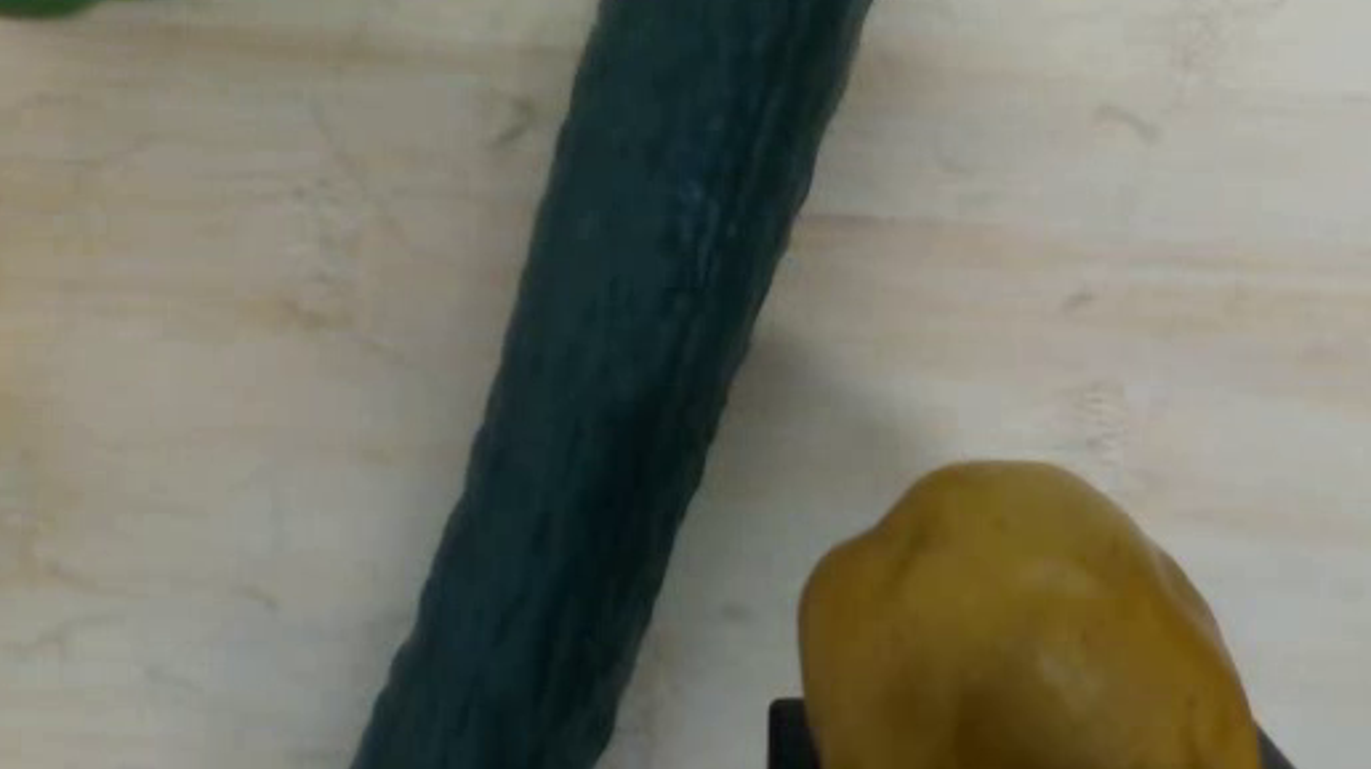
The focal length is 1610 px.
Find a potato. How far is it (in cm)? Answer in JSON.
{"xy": [1039, 735], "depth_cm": 15.2}
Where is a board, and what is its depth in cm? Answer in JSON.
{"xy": [1305, 256], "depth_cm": 25.5}
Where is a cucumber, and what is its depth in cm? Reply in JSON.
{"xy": [613, 496], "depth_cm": 24.3}
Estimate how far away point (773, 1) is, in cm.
23.7
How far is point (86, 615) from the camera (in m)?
0.272
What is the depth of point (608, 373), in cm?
24.3
